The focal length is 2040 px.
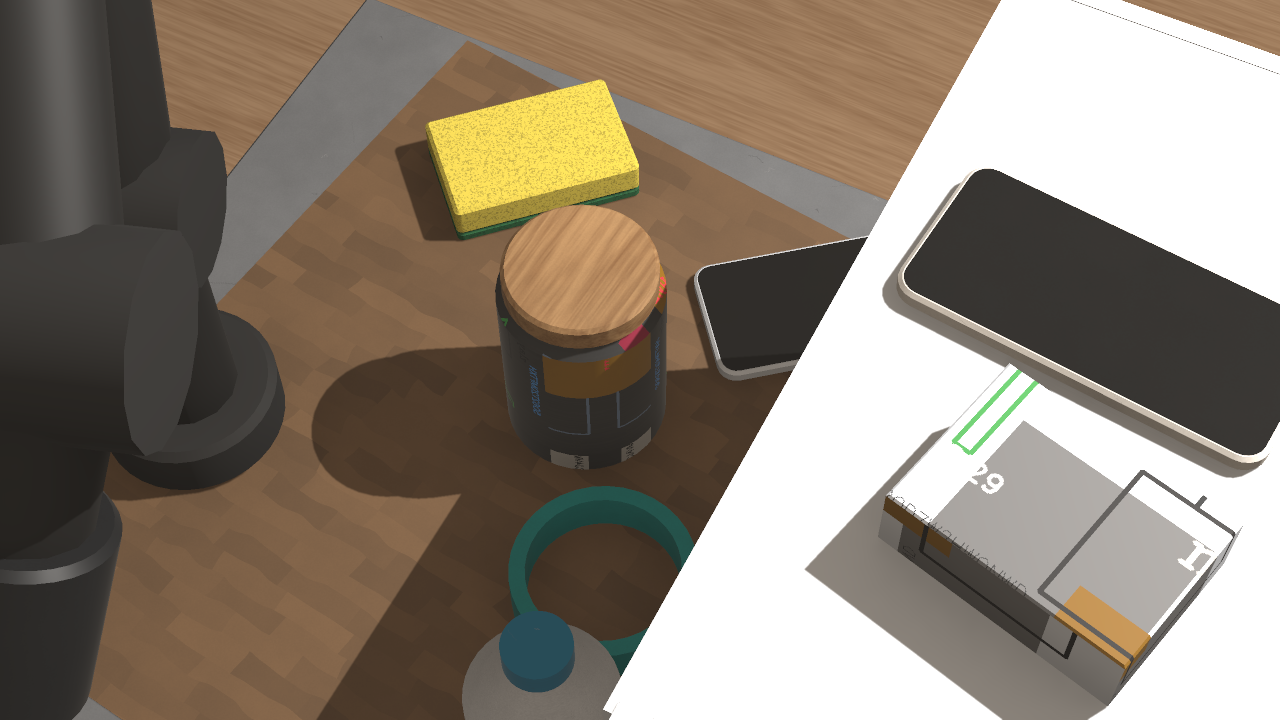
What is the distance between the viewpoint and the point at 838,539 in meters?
0.695

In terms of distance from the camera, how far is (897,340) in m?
0.739

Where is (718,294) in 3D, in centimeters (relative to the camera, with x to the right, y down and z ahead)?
(4.2, -3.5, 109.0)

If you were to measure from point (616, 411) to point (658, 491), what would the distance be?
0.202ft

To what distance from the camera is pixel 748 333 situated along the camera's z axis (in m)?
1.076

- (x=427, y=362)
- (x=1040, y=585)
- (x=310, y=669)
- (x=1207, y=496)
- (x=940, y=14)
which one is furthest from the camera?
(x=940, y=14)

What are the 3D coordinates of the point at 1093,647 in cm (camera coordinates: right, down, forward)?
(14.3, 9.0, 64.1)

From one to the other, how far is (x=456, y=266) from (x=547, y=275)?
16.8 cm

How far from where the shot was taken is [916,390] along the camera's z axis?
0.727m

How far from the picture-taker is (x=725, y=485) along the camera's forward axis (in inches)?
40.77

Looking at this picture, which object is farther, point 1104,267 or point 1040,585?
point 1104,267

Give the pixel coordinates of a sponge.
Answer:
[532,158]

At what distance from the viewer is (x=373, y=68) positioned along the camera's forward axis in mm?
1189

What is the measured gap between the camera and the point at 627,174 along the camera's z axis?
1117 mm

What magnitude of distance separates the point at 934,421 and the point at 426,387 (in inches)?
16.15

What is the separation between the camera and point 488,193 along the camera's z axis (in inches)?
43.52

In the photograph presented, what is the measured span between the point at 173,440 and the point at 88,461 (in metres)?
0.369

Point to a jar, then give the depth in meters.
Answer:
(583, 336), 0.938 meters

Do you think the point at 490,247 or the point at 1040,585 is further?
the point at 490,247
